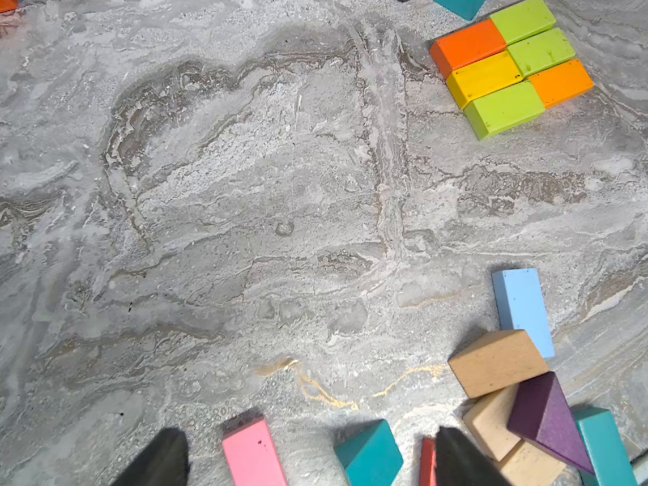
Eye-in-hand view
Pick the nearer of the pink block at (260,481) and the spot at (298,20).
the pink block at (260,481)
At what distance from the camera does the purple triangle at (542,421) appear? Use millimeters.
236 millimeters
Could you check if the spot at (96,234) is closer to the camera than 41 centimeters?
yes
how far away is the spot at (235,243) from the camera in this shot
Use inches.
10.9 inches
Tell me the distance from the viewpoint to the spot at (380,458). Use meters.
0.243 meters
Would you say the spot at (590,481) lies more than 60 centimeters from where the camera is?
no
